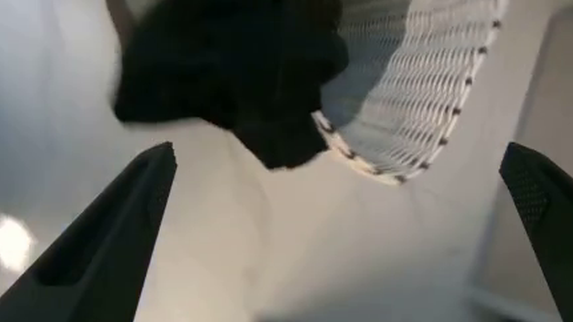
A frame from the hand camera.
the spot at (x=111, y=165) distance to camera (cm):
77.8
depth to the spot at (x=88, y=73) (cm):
74.8
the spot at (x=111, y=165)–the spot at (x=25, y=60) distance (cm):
21.4
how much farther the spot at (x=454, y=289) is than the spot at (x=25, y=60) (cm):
53.6
